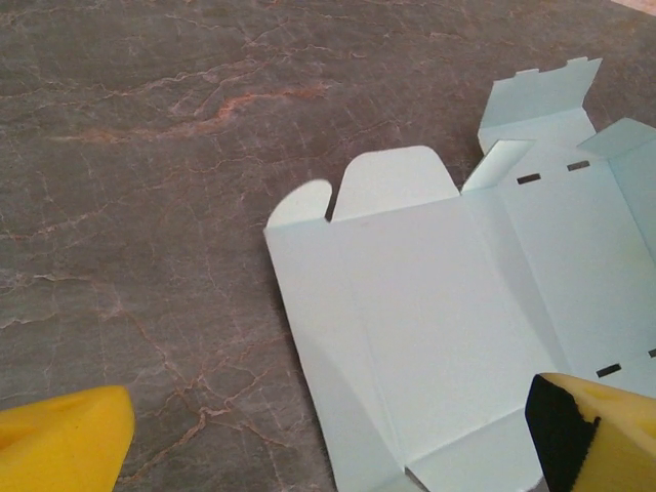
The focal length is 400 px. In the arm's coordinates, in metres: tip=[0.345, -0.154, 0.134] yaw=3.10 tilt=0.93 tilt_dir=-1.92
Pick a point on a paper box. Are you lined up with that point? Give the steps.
Paper box: at (436, 294)
Spot straight below the gripper: (240, 412)
Offset right in the picture ~ 0.113 m
Offset up in the picture ~ 0.068 m
Picture right, in the arm's axes = (cos(yaw), sin(yaw)) = (cos(3.10), sin(3.10)) = (-0.999, 0.042)
Picture up, in the arm's axes = (-sin(yaw), cos(yaw)) = (-0.042, -0.999)
Move = offset right * picture right + offset up * picture up = 0.113 * (-0.999, 0.042) + 0.068 * (-0.042, -0.999) = (-0.116, -0.063) m
New position = tip + move = (0.345, -0.154) + (-0.116, -0.063) = (0.229, -0.217) m
Distance to move = sqrt((-0.116)**2 + (-0.063)**2) = 0.132 m
Lined up (within 0.02 m)? 0.132 >= 0.02, so no
